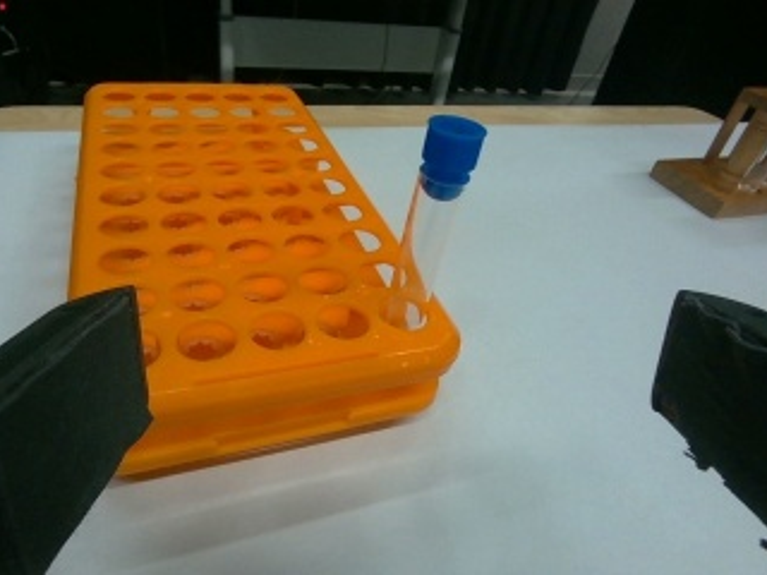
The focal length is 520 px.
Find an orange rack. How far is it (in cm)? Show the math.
Pixel: (228, 221)
Edge pixels: (70, 292), (383, 223)
Apparent span = sqrt((383 - 70)^2 + (292 - 223)^2) = 321 px
True span: about 12.6 cm
Distance from the camera = focal length * true span / apparent span = 520 * 12.6 / 321 = 20.4 cm
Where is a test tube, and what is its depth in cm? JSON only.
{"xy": [454, 137], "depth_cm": 13.7}
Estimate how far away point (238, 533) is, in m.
0.164
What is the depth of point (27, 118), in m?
0.411
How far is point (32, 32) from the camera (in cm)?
166.1
